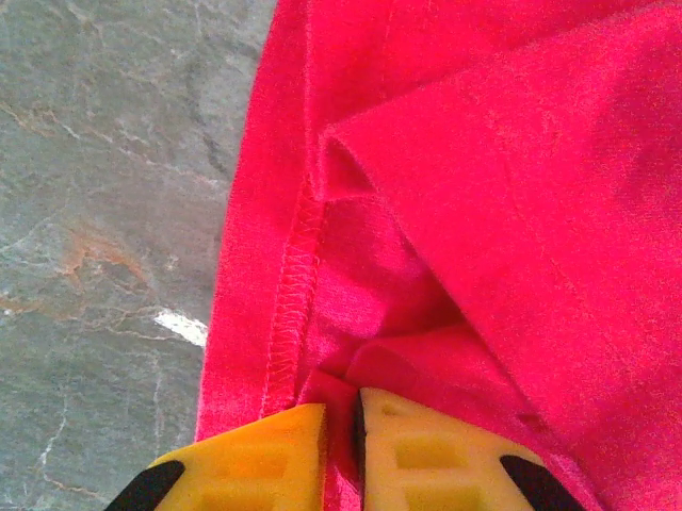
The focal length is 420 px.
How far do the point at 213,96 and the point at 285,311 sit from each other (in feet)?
0.144

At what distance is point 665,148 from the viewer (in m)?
0.066

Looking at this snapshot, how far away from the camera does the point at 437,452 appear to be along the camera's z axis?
7.0 centimetres

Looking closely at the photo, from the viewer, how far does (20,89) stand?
77 mm

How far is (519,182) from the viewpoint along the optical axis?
0.063m

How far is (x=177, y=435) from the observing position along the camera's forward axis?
0.329 ft

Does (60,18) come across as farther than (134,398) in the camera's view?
No

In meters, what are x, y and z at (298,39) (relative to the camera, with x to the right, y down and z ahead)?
(-0.007, -0.038, 0.074)

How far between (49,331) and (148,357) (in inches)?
0.88

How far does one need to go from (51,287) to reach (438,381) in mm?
83

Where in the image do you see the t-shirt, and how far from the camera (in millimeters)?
(481, 191), 62 millimeters

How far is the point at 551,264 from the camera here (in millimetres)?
68

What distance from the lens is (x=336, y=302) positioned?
0.085 meters

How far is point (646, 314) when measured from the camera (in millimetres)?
69

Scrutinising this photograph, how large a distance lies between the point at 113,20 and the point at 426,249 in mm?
68

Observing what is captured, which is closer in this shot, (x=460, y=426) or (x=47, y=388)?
(x=460, y=426)

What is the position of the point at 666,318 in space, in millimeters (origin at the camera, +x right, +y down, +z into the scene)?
(55, 10, 69)
